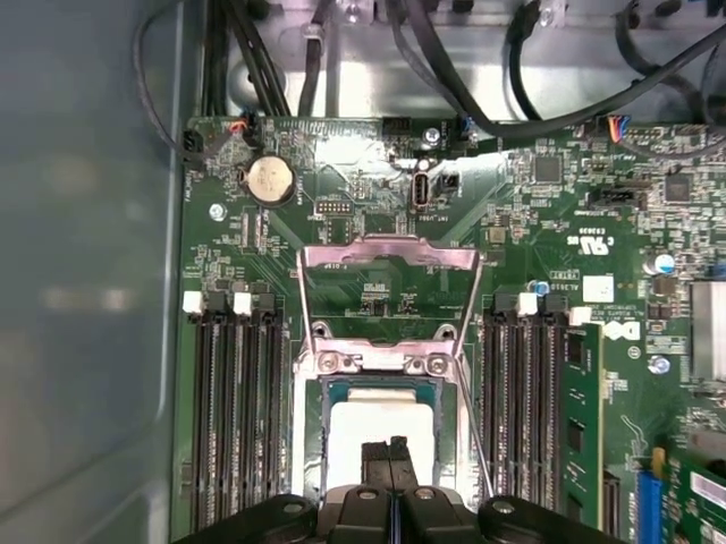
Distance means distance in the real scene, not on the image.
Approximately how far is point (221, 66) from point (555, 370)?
210mm

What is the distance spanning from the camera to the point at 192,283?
19.9 centimetres

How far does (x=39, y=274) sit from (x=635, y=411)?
0.226m

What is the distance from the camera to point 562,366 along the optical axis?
18.9 centimetres

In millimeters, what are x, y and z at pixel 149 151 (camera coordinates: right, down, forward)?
(-83, -49, 175)

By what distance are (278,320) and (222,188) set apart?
2.52 inches

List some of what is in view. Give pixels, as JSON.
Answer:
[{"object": "cpu cover", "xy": [386, 255]}]

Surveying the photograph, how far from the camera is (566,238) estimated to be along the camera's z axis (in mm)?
198

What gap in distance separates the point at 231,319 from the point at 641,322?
0.585 feet

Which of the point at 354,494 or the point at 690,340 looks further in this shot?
the point at 690,340

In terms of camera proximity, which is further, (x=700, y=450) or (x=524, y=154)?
(x=524, y=154)

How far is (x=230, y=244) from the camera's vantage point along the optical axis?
200 millimetres

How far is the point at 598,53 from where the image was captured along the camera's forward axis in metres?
0.215

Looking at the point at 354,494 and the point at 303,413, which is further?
the point at 303,413

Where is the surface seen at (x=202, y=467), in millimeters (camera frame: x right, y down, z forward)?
(-68, 82, 193)

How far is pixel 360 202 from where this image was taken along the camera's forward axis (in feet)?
0.656

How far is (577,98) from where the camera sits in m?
0.214

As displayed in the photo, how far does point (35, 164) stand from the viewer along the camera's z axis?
0.114 m
